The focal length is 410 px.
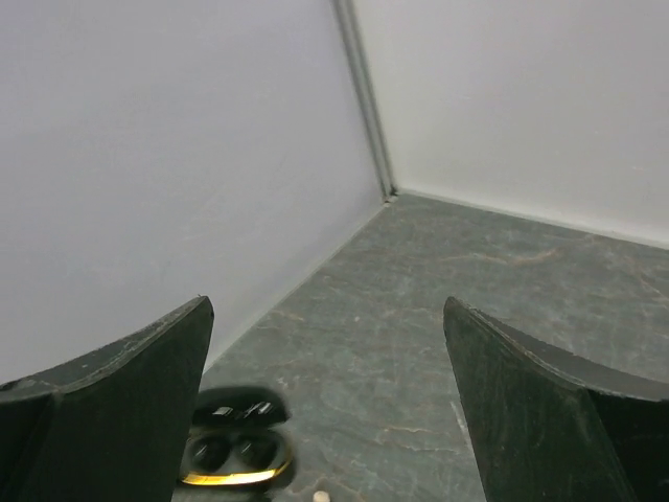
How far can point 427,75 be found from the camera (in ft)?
2.344

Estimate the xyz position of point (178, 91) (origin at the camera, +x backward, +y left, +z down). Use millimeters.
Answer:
(-583, 221, -230)

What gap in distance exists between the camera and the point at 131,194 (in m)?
0.576

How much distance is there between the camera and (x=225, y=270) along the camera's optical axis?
28.30 inches

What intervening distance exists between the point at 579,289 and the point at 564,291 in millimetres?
19

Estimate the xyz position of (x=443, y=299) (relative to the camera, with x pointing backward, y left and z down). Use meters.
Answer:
(-0.625, -0.170, 0.073)

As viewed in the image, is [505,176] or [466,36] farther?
[505,176]

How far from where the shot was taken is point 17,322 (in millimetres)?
521

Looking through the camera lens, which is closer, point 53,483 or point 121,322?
point 53,483

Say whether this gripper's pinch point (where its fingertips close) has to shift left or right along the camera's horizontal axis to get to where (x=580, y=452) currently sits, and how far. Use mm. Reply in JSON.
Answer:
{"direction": "right", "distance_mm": 44}

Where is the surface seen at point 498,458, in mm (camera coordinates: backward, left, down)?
(-102, -42, 52)

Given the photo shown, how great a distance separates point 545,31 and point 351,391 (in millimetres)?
552

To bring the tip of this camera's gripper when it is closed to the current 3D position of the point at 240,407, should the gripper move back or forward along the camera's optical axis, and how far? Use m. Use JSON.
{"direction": "forward", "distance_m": 0.037}

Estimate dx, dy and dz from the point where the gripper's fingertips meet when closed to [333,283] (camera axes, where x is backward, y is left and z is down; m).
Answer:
(-0.578, -0.005, 0.036)

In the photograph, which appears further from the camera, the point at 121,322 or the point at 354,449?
the point at 121,322

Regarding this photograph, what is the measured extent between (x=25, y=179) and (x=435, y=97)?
2.080ft

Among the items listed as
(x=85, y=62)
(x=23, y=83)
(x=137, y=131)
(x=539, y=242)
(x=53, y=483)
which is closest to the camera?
(x=53, y=483)

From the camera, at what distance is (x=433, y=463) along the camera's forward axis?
17.56 inches

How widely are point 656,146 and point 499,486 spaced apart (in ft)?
2.036

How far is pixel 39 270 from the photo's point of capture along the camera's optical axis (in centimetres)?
52.2

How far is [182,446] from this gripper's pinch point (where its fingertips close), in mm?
63

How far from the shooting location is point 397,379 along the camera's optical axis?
0.541 metres

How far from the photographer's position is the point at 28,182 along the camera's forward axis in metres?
0.490

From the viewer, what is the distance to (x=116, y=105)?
533mm

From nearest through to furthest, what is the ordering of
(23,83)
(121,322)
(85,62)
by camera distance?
(23,83), (85,62), (121,322)

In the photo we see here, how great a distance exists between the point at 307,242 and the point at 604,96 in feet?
1.786

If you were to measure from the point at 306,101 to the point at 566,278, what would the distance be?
0.518 m
